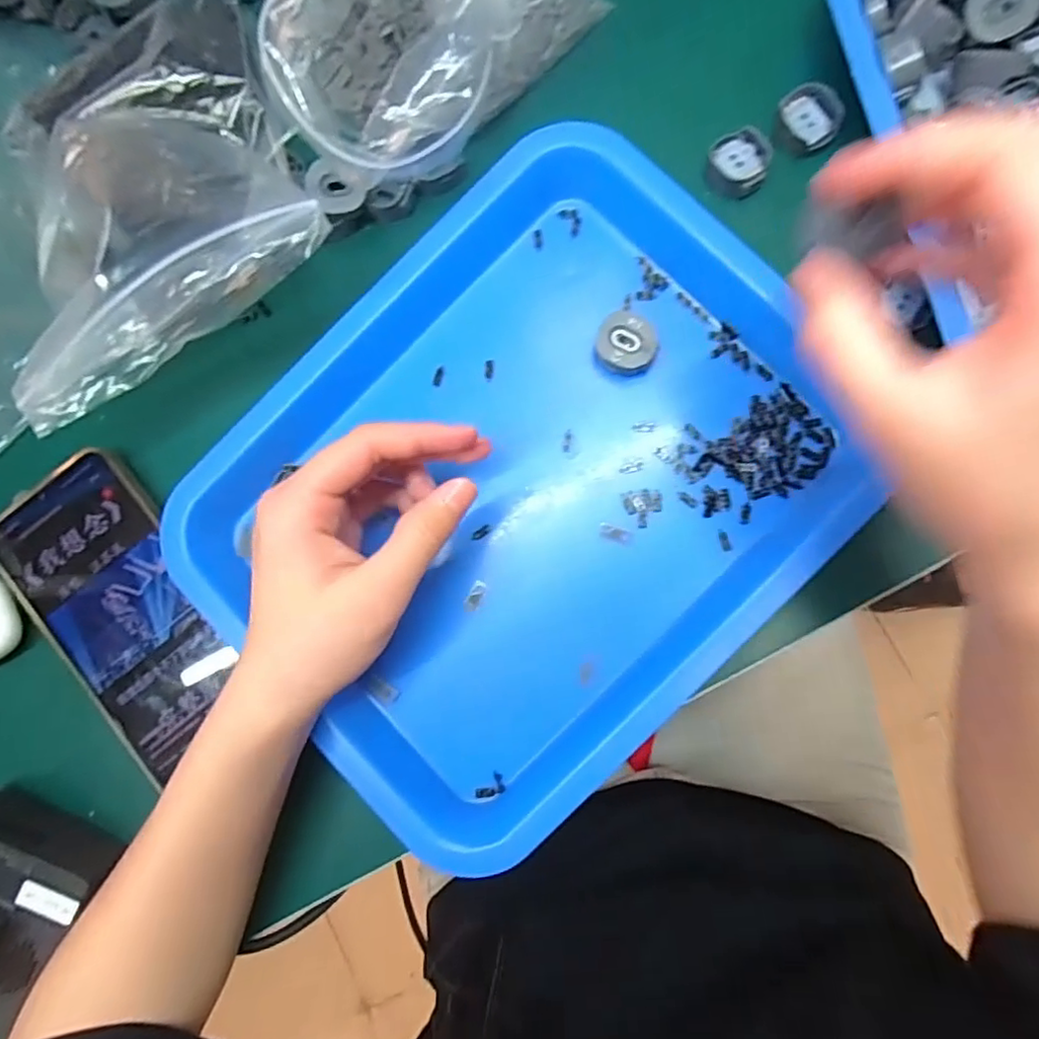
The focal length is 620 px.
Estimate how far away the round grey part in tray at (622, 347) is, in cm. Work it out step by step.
Opposite edges: (626, 310), (626, 375)
Real size ≈ 3.0 cm
Size in pixels = 375 - 310 = 65 px
Distance from the camera = focal length * real size / size in pixels = 620 * 3.0 / 65 = 28.6 cm
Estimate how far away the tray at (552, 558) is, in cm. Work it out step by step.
Opposite edges: (315, 747), (783, 279)
Real size ≈ 30.6 cm
Size in pixels = sqrt((783 - 315)^2 + (747 - 279)^2) = 662 px
Distance from the camera = focal length * real size / size in pixels = 620 * 30.6 / 662 = 28.7 cm
